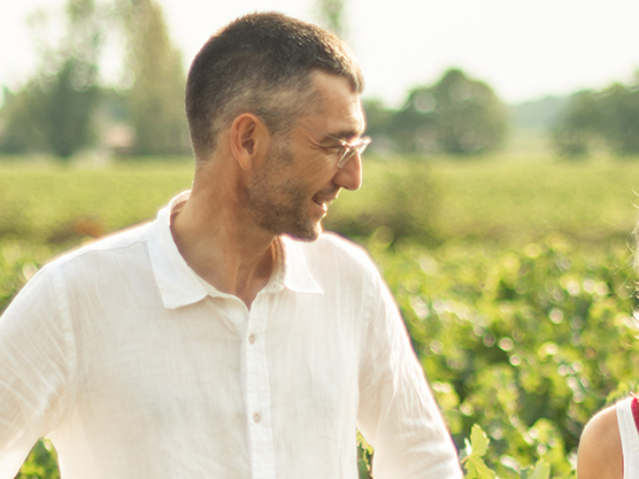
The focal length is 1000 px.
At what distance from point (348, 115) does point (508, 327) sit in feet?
13.2

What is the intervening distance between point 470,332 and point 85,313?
3.94 meters

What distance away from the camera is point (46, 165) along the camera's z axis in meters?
72.2

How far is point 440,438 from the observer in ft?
6.60

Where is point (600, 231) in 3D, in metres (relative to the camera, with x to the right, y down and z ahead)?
(9.86, -0.28, 34.37)

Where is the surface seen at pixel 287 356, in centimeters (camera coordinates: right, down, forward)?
(-6, 21, 182)

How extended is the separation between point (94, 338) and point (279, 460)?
0.39 meters

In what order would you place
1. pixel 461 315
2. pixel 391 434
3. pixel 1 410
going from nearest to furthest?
pixel 1 410, pixel 391 434, pixel 461 315

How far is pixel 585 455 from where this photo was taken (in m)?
2.07

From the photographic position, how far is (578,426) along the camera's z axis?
3873 millimetres

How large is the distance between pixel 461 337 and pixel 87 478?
3.84 metres

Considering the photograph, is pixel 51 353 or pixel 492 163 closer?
pixel 51 353

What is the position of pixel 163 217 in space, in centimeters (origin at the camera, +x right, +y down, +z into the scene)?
(-29, -4, 186)

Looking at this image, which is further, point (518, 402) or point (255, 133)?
point (518, 402)

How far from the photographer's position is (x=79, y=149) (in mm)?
80486

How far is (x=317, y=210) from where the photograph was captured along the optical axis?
5.75 ft

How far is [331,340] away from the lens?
1.88m

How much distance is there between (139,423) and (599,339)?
371 centimetres

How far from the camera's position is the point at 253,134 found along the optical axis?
174 centimetres

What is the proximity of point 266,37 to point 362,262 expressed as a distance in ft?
1.65

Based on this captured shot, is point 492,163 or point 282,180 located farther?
point 492,163

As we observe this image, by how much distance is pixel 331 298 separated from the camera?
1.92 meters

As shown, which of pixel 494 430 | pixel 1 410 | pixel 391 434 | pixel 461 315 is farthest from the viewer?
pixel 461 315
